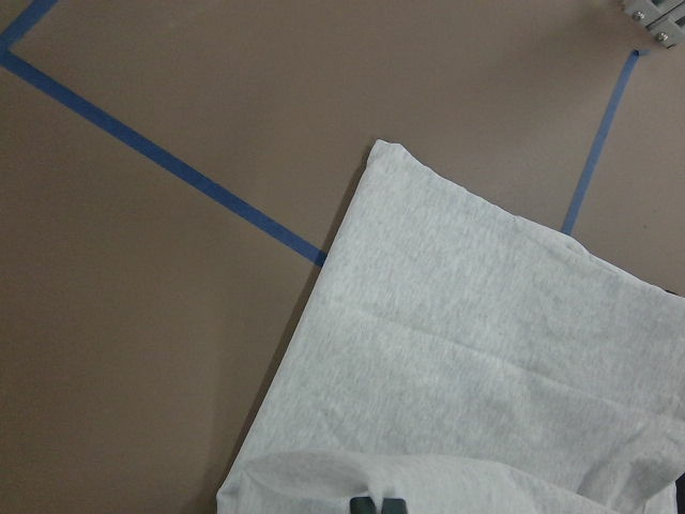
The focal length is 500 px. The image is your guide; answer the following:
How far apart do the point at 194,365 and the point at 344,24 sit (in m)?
0.268

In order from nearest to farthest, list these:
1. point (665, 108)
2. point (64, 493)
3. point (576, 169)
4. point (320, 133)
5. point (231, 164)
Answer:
1. point (64, 493)
2. point (231, 164)
3. point (320, 133)
4. point (576, 169)
5. point (665, 108)

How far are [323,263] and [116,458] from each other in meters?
0.167

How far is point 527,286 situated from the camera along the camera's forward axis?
0.384 m

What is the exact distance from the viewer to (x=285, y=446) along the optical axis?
11.98 inches

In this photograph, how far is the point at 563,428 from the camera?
36.6 cm

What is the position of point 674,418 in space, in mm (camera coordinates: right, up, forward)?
(269, -128, 402)

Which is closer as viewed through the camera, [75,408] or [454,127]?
[75,408]

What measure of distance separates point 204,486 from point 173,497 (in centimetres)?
1.7

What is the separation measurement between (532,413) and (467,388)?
5.6 cm

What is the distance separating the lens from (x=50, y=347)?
275 mm

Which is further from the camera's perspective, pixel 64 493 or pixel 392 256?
pixel 392 256

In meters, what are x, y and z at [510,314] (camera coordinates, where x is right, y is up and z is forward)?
(0.125, -0.041, 0.374)

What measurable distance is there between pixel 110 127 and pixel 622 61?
1.484 feet

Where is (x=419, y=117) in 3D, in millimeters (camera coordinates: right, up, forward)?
(58, 109, 381)

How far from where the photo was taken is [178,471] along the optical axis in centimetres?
28.4

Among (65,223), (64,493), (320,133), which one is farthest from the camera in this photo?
(320,133)

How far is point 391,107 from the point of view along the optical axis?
14.75 inches

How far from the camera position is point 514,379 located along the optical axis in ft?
1.195

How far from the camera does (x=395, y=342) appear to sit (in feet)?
1.116

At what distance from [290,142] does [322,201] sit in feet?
0.152

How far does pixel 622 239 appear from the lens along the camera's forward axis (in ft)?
1.405

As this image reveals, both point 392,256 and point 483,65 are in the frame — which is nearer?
point 392,256
